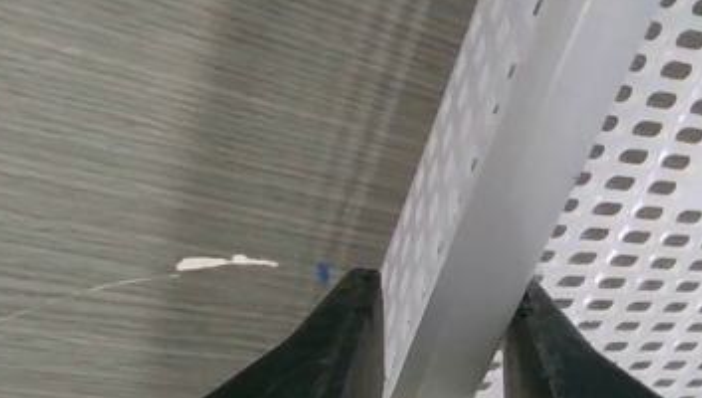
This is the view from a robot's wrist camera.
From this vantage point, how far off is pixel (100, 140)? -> ~213 millimeters
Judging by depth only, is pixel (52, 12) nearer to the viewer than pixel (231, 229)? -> yes
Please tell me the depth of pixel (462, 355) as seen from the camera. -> ~129 millimeters
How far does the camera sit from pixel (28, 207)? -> ~220 millimeters
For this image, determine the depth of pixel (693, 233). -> ~251 millimeters
